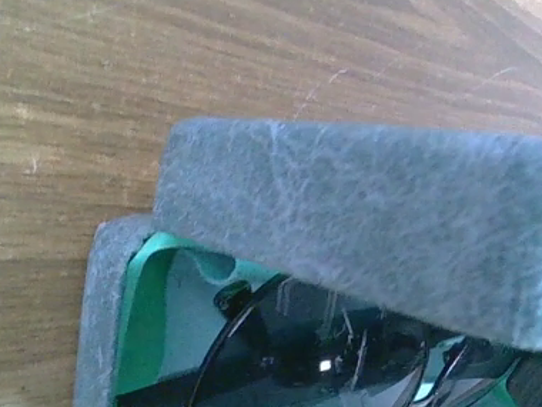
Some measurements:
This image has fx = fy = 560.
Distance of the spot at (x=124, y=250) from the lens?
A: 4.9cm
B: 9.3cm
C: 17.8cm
B: 9.3cm
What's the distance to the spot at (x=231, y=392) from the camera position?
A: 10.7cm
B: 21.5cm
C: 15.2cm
A: 10.7cm
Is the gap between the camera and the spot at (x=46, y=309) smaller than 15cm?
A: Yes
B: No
A: Yes
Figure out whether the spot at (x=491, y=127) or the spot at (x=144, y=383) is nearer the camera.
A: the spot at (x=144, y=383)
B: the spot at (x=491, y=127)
A: the spot at (x=144, y=383)
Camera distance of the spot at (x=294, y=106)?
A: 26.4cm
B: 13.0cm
B: 13.0cm
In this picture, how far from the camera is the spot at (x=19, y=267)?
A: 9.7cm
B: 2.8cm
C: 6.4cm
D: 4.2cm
A: 9.7cm
